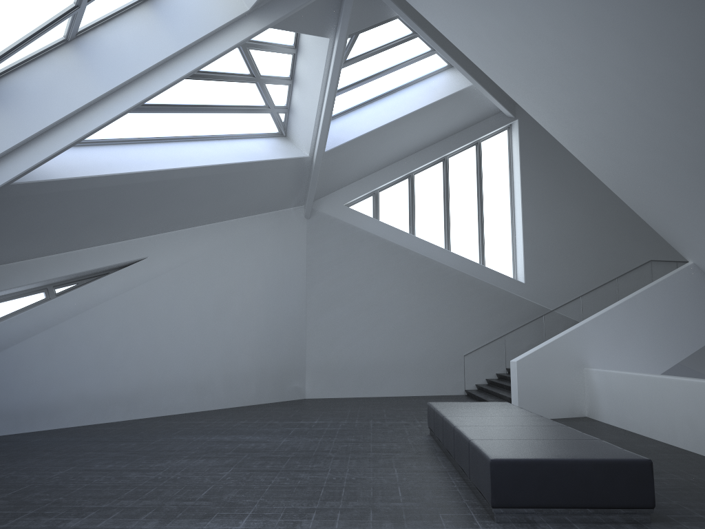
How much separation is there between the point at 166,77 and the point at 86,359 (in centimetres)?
594

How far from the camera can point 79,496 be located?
6.58m

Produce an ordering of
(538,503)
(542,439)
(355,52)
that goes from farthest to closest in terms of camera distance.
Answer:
(355,52) > (542,439) > (538,503)

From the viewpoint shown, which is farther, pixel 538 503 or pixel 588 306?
pixel 588 306

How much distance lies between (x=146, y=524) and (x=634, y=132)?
10045 mm

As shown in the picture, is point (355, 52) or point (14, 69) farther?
point (355, 52)

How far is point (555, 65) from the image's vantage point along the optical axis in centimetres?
1086

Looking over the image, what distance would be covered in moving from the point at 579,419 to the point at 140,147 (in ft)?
37.3

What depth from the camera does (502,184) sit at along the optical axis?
21.9 meters

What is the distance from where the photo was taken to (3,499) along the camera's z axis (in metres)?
6.47

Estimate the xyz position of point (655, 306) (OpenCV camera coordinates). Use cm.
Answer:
(744, 102, 1501)

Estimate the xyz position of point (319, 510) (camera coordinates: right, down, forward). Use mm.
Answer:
(-322, 2420, 6003)

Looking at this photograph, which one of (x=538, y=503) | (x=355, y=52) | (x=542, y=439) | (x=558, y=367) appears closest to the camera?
(x=538, y=503)

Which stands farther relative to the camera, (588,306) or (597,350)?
(588,306)

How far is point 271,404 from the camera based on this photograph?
16.7m

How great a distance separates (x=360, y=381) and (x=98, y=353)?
8554 mm

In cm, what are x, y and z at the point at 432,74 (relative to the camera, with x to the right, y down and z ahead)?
(254, -606, 1950)

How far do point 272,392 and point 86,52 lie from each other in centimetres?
1029

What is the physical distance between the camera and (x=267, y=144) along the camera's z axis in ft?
54.9

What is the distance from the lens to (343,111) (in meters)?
18.5

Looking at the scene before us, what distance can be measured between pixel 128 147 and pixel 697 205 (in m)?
11.8

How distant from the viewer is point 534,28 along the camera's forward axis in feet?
33.3

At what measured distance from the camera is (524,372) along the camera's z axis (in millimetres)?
13267
